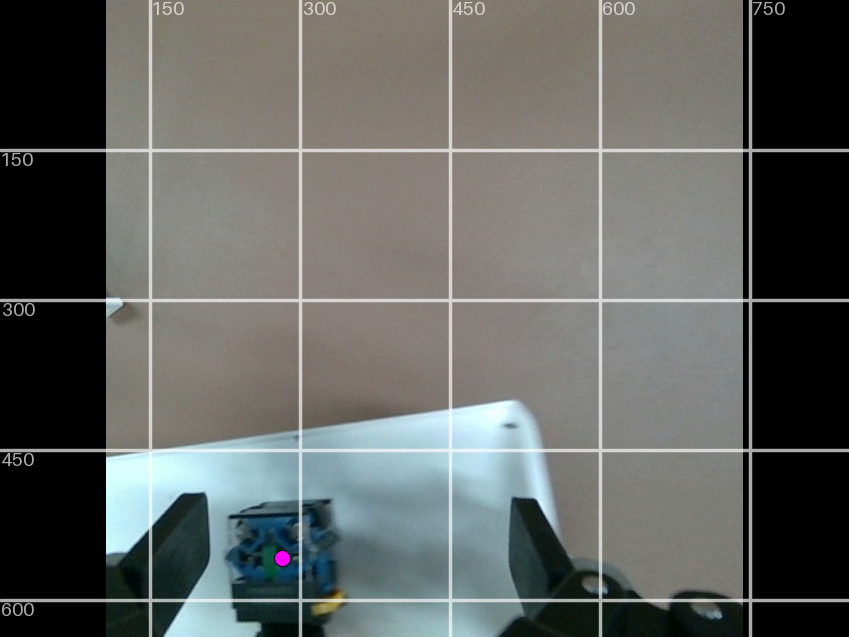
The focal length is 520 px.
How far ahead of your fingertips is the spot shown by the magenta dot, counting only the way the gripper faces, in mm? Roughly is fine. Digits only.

25

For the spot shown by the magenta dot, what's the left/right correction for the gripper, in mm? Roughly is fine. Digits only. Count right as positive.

-32

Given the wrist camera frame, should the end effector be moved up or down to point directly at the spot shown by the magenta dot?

down

